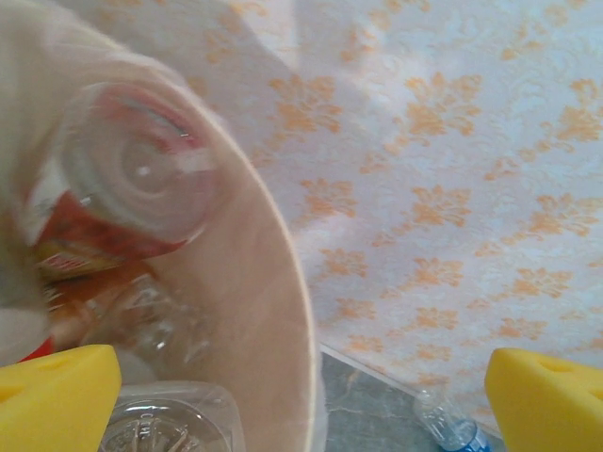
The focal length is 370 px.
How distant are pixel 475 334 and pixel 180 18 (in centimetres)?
45.1

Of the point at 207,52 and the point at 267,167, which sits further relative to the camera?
the point at 267,167

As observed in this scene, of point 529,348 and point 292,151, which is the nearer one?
point 292,151

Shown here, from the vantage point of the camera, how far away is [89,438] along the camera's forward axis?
82 mm

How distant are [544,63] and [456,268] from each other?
20.6 centimetres

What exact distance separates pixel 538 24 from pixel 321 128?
142mm

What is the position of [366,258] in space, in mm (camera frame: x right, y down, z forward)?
(72, 33, 384)

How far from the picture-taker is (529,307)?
0.39 meters

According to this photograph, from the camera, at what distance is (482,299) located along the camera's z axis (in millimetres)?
396

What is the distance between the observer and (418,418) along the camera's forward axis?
0.57 meters

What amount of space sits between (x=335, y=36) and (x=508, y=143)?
0.14 metres

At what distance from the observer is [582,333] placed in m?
0.41

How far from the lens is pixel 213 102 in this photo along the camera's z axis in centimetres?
28.1

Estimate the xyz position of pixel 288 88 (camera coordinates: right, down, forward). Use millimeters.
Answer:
(-6, -97, 260)

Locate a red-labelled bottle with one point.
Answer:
(118, 188)

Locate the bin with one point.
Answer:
[278, 320]

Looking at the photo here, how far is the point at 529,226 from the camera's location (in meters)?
0.31

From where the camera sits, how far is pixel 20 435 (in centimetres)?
6.3

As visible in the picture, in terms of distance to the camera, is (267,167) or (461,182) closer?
(461,182)
